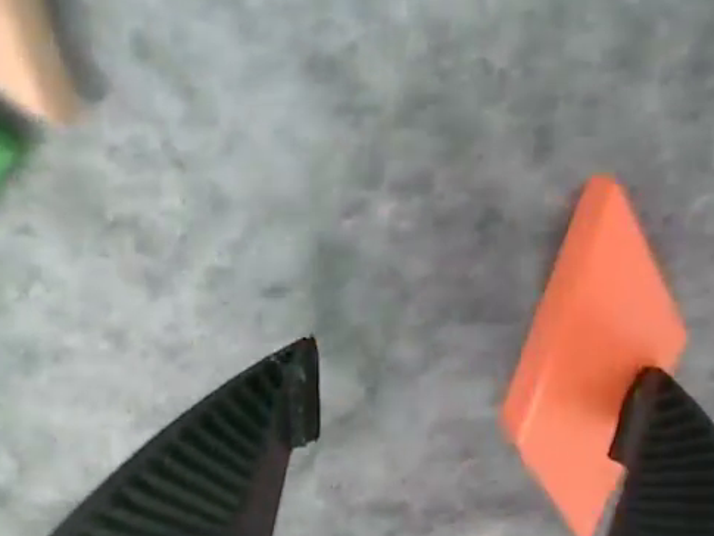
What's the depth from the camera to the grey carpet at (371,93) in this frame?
Somewhere near 10.4 cm.

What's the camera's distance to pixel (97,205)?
Roughly 11.4 cm.

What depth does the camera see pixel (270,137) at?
About 10.8 cm.

